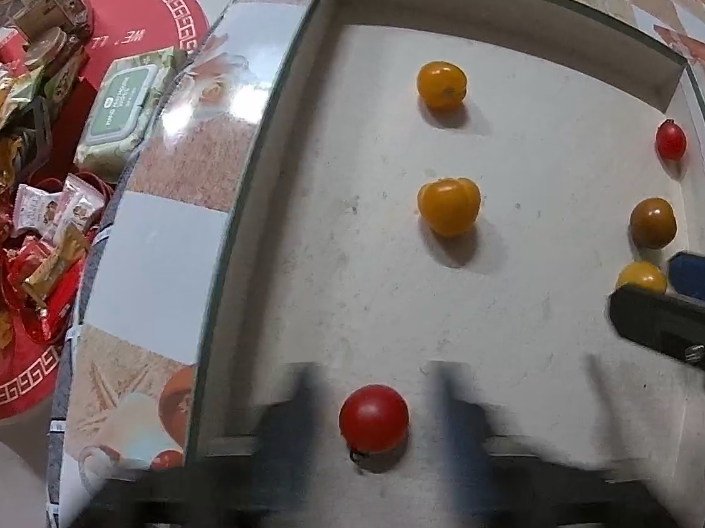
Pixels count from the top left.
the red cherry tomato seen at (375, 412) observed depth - 10.7 centimeters
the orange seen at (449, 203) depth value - 12.6 centimeters
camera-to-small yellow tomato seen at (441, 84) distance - 14.3 centimeters
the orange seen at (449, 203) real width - 2.2 centimeters
